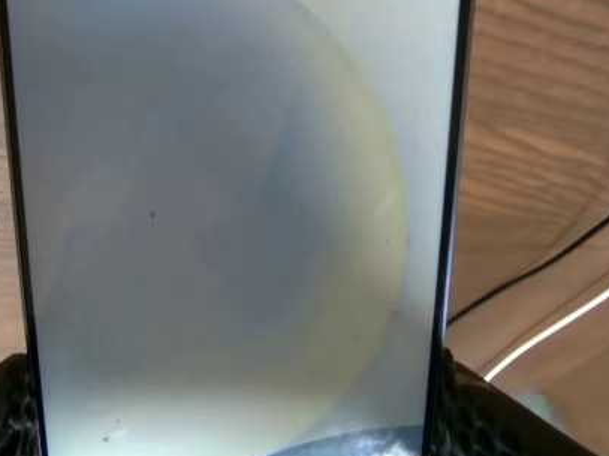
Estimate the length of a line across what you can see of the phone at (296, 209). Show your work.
True span ≈ 7.4 cm
Endpoints: (15, 209), (454, 209)
Apparent span = 454 - 15 = 439 px
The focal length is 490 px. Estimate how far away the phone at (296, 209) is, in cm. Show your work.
Depth = focal length * true span / apparent span = 490 * 7.4 / 439 = 8.3 cm
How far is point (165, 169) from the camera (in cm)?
8.0
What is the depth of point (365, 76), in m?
0.076
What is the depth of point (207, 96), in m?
0.077
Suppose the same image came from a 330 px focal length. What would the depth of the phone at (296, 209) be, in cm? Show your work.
Depth = focal length * true span / apparent span = 330 * 7.4 / 439 = 5.6 cm
